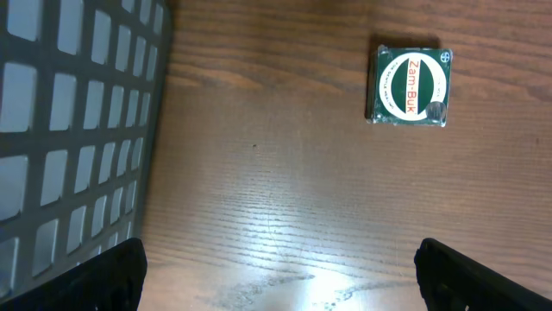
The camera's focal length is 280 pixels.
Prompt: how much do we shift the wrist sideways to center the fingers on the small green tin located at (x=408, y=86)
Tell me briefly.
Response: Roughly 10.9 centimetres right.

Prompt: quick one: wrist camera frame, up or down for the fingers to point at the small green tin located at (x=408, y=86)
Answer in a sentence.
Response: Shift up, then it points at the small green tin located at (x=408, y=86).

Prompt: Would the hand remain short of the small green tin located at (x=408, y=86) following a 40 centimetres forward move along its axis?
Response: No

